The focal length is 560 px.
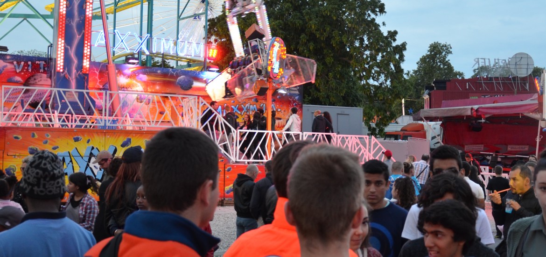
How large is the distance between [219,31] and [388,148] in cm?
1155

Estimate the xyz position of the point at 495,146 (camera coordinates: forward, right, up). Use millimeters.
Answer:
(21625, 8663, -682)

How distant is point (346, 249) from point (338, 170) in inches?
10.5

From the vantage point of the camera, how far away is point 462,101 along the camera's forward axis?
3034 cm

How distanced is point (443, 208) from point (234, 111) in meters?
19.9

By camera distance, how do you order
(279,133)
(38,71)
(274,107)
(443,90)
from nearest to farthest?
(279,133) → (38,71) → (274,107) → (443,90)

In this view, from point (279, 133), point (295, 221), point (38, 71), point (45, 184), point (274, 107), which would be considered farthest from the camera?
point (274, 107)

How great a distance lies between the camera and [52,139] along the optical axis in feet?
43.9

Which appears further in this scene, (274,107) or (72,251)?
(274,107)

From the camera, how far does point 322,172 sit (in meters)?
1.81

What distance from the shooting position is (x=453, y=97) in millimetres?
37156

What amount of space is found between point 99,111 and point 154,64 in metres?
17.0

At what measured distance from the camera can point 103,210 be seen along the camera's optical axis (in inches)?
215

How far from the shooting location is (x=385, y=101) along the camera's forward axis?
89.0 ft

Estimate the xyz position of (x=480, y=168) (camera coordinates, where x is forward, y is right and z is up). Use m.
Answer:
(18.48, 6.91, -1.33)

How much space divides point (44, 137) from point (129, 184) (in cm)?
913

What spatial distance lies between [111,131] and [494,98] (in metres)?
20.3

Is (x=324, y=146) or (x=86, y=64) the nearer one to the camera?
(x=324, y=146)

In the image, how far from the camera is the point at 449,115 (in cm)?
2148

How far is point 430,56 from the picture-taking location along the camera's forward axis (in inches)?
2432

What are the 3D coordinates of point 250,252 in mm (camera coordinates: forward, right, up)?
(2477, -101, -551)

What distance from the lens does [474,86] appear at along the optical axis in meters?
37.2

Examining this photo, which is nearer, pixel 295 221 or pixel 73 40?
pixel 295 221
